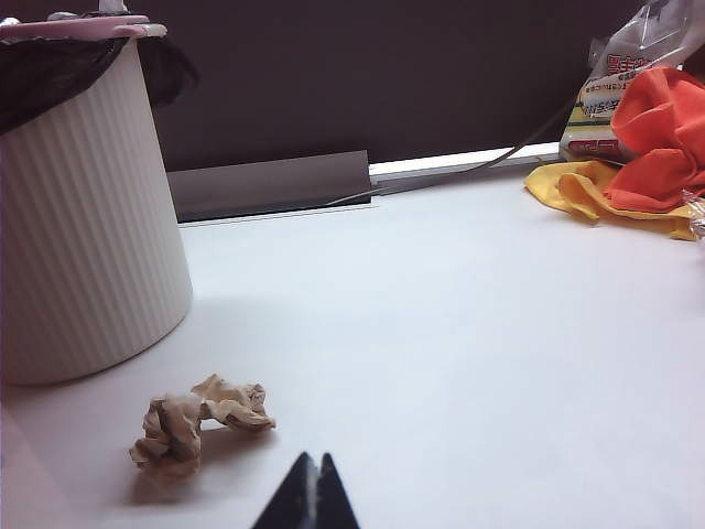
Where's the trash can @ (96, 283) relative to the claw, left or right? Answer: left
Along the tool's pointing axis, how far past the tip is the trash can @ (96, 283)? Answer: approx. 0.257 metres
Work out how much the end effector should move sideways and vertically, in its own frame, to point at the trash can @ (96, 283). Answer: 0.199 metres to the left and 0.136 metres down
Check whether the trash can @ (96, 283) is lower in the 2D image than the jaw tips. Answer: no
